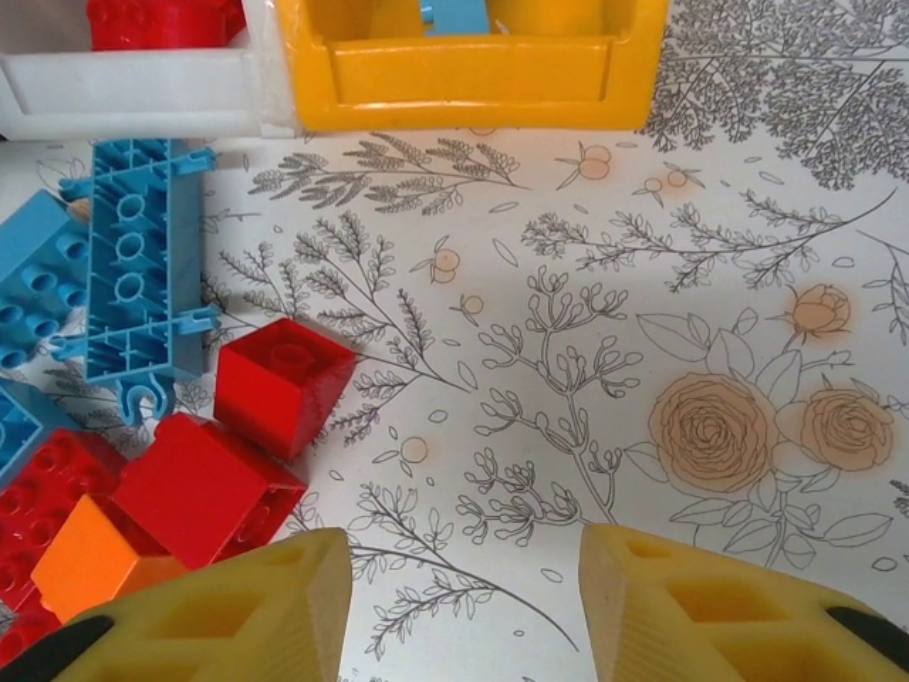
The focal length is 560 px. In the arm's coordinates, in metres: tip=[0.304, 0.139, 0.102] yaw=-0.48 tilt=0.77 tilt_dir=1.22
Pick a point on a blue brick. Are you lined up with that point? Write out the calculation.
Blue brick: at (30, 415)
Spot straight below the gripper: (498, 540)
Offset right in the picture ≈ -0.150 m
Offset up in the picture ≈ 0.040 m
Picture right, in the arm's axes = (cos(yaw), sin(yaw)) = (cos(-0.48), sin(-0.48)) = (0.887, -0.462)
Picture up, in the arm's axes = (-sin(yaw), cos(yaw)) = (0.462, 0.887)
Move = offset right · picture right + offset up · picture up = -0.150 · (0.887, -0.462) + 0.040 · (0.462, 0.887) = (-0.115, 0.105) m
Target = tip + move = (0.304, 0.139) + (-0.115, 0.105) = (0.189, 0.244) m
Distance to move = √((-0.115)² + 0.105²) = 0.156 m
Lined up (within 0.02 m)? 0.156 ≥ 0.02, so no
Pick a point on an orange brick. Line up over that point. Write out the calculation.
Orange brick: at (102, 557)
Spot straight below the gripper: (498, 540)
Offset right in the picture ≈ -0.110 m
Offset up in the picture ≈ -0.002 m
Picture right, in the arm's axes = (cos(yaw), sin(yaw)) = (cos(-0.48), sin(-0.48)) = (0.887, -0.462)
Picture up, in the arm's axes = (-sin(yaw), cos(yaw)) = (0.462, 0.887)
Move = offset right · picture right + offset up · picture up = -0.110 · (0.887, -0.462) + (-0.002) · (0.462, 0.887) = (-0.098, 0.049) m
Target = tip + move = (0.304, 0.139) + (-0.098, 0.049) = (0.206, 0.188) m
Distance to move = √((-0.098)² + 0.049²) = 0.110 m
Lined up before moving (within 0.02 m)? 0.110 ≥ 0.02, so no
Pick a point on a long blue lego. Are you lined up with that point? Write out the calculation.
Long blue lego: at (139, 344)
Spot straight below the gripper: (498, 540)
Offset right in the picture ≈ -0.117 m
Offset up in the picture ≈ 0.064 m
Picture right, in the arm's axes = (cos(yaw), sin(yaw)) = (cos(-0.48), sin(-0.48)) = (0.887, -0.462)
Picture up, in the arm's axes = (-sin(yaw), cos(yaw)) = (0.462, 0.887)
Move = offset right · picture right + offset up · picture up = -0.117 · (0.887, -0.462) + 0.064 · (0.462, 0.887) = (-0.074, 0.111) m
Target = tip + move = (0.304, 0.139) + (-0.074, 0.111) = (0.230, 0.250) m
Distance to move = √((-0.074)² + 0.111²) = 0.133 m
Lined up (within 0.02 m)? 0.133 ≥ 0.02, so no
